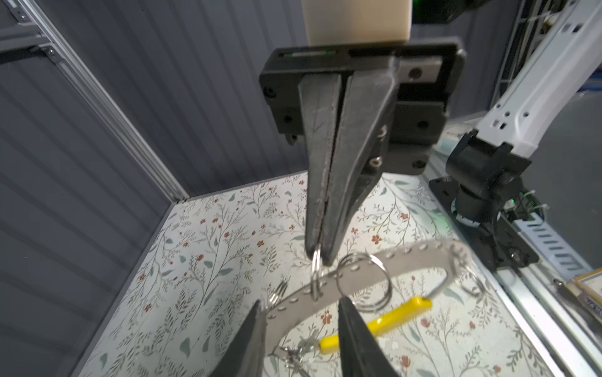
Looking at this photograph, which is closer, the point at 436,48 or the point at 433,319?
the point at 436,48

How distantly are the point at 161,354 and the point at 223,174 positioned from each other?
46.1 centimetres

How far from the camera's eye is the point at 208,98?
55.3 cm

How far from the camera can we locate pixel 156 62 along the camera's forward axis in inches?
19.74

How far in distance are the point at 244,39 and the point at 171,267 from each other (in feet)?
1.706

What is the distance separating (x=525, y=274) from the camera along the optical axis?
31.0 cm

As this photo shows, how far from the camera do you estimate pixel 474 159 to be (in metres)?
0.308

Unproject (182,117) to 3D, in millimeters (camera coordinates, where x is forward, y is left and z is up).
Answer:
(585, 329, 183)

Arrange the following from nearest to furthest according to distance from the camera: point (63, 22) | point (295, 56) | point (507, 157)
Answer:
1. point (295, 56)
2. point (507, 157)
3. point (63, 22)

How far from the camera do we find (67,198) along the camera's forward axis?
44.8 centimetres

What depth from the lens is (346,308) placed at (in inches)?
3.33

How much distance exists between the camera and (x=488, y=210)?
0.344 m

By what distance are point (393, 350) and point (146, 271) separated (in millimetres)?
547

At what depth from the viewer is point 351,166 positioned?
8.9 cm

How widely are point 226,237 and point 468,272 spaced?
1.593ft

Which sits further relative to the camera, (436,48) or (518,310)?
(518,310)

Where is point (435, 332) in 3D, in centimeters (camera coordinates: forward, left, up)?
(29.1, -18.5, -18.5)
